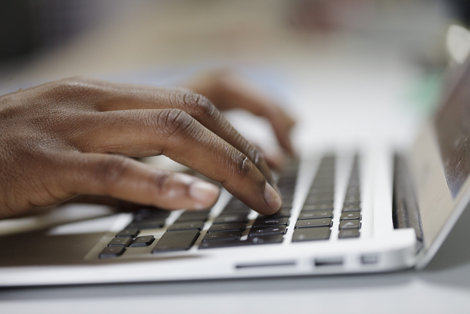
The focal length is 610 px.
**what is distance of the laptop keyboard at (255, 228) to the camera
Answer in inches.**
10.1 inches

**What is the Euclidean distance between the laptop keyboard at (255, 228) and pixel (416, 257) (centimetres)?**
6.6 centimetres

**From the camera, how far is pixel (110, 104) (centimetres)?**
27.6 centimetres

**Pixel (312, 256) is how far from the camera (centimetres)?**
22.4 centimetres

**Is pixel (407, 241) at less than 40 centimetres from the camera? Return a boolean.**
true

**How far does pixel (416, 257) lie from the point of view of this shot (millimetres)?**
229 millimetres

